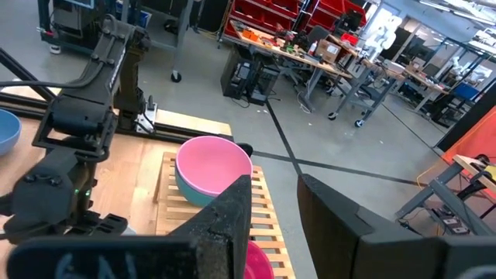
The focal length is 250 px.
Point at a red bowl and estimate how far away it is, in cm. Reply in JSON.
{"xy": [257, 266], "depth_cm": 41.6}
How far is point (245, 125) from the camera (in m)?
2.893
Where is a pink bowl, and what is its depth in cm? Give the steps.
Pixel: (212, 161)
Edge pixels: (184, 179), (238, 146)
Size in the image = sqrt((238 - 184)^2 + (179 - 146)^2) = 63 px
True size: about 13.3 cm
Depth = focal length * true size / size in the image = 250 * 13.3 / 63 = 52.8 cm
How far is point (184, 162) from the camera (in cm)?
48.9
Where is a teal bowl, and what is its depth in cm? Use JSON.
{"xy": [198, 198], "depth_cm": 45.1}
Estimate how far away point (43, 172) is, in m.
0.282
